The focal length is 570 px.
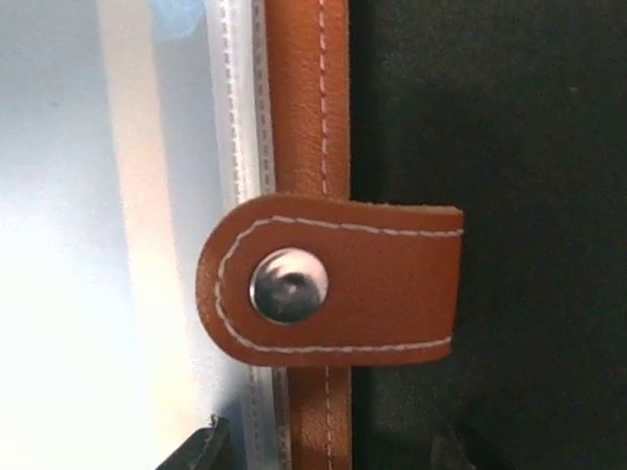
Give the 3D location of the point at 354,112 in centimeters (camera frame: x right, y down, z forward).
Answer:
(0.6, -1.9, 8.9)

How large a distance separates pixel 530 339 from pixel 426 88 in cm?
4.2

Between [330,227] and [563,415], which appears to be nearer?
[330,227]

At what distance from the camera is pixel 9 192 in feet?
0.303

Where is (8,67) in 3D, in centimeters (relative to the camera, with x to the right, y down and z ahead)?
(-4.7, -2.6, 8.9)

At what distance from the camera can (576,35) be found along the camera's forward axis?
0.079 meters

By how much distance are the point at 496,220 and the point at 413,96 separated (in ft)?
0.073

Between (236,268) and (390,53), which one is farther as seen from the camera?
(390,53)

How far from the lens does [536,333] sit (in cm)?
8.7

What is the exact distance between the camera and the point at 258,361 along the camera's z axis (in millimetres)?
67

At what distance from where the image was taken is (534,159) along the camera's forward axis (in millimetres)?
83

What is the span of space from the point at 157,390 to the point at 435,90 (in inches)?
2.51

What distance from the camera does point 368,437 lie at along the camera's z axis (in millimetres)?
97

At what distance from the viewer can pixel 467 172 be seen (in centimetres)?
8.6

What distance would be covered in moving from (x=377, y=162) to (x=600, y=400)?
0.166 ft

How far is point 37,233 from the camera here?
0.092 m

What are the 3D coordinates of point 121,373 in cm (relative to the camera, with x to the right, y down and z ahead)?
(-3.1, 2.3, 9.2)

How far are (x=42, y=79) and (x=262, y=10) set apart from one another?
3.6cm

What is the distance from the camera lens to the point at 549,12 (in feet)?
0.261

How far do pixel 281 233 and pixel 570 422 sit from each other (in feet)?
0.191

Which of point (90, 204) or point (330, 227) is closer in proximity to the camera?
point (330, 227)
